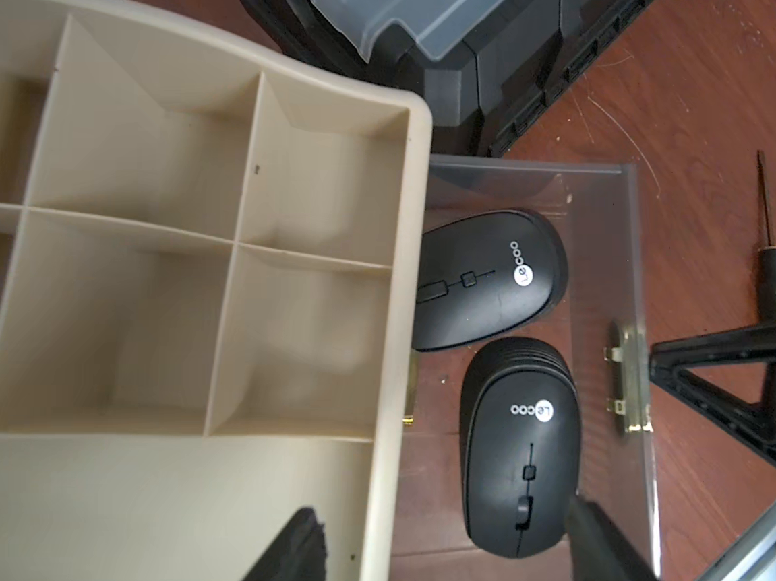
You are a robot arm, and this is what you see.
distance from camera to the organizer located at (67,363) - 0.143 m
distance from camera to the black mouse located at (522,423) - 0.210 m
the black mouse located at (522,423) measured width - 0.058 m
